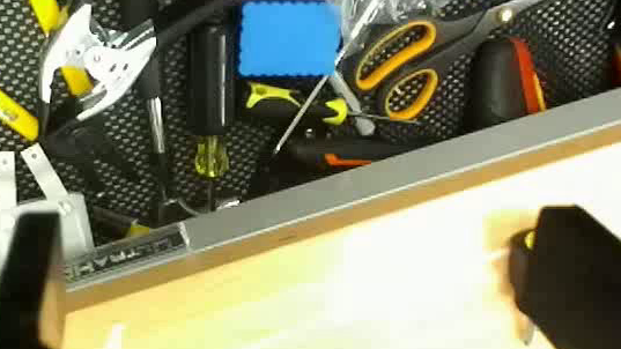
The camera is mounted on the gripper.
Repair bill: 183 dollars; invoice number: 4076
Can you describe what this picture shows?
It shows an open drawer full of hand tools on a dark textured liner, with a pale wooden surface in front of it and dark gripper fingers at the edges of the view.
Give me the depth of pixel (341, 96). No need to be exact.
I'd estimate 63 centimetres.
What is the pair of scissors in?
The scissors are in the open drawer, among the other tools.
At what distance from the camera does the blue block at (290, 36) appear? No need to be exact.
I'd say 57 centimetres.
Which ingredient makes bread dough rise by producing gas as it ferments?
Yeast
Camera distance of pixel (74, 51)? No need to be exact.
Somewhere near 54 centimetres.
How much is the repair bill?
183 dollars
